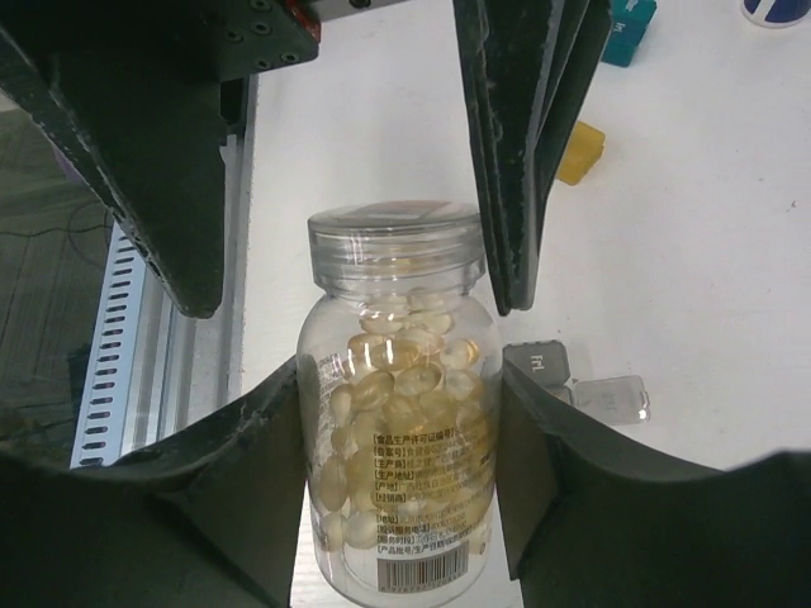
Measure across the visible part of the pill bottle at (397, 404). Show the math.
Actual size ≈ 4.7 cm
Edges: (300, 404), (498, 404)
Apparent size = 498 - 300 = 198 px
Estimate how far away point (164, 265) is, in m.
0.14
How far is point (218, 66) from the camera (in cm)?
15.3
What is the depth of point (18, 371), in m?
1.03
